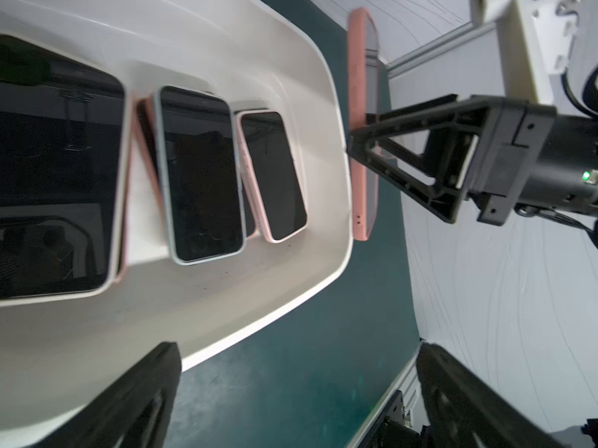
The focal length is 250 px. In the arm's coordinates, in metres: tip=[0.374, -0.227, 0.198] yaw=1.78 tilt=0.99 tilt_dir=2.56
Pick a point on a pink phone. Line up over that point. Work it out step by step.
Pink phone: pixel (361, 28)
Spot straight below the gripper: (145, 303)
Error right in the image ~ 0.045 m
Error up in the image ~ 0.161 m
Image right, in the arm's axes = (cos(yaw), sin(yaw)) = (cos(1.78), sin(1.78)) = (-0.208, 0.978)
Image up, in the arm's axes = (-sin(yaw), cos(yaw)) = (-0.978, -0.208)
Move = error right * image right + error up * image up = 0.045 * (-0.208, 0.978) + 0.161 * (-0.978, -0.208) = (-0.167, 0.011) m
New position = tip + move = (0.374, -0.227) + (-0.167, 0.011) = (0.207, -0.216) m
Length of the move = sqrt((-0.167)**2 + 0.011**2) = 0.167 m
Lined up already (within 0.02 m)? 0.167 >= 0.02, so no
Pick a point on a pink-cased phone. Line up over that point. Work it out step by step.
Pink-cased phone: pixel (252, 190)
Spot straight below the gripper: (145, 303)
Error right in the image ~ 0.090 m
Error up in the image ~ 0.107 m
Image right, in the arm's axes = (cos(yaw), sin(yaw)) = (cos(1.78), sin(1.78)) = (-0.208, 0.978)
Image up, in the arm's axes = (-sin(yaw), cos(yaw)) = (-0.978, -0.208)
Move = error right * image right + error up * image up = 0.090 * (-0.208, 0.978) + 0.107 * (-0.978, -0.208) = (-0.123, 0.066) m
New position = tip + move = (0.374, -0.227) + (-0.123, 0.066) = (0.251, -0.161) m
Length of the move = sqrt((-0.123)**2 + 0.066**2) = 0.140 m
Lined up already (within 0.02 m)? 0.140 >= 0.02, so no
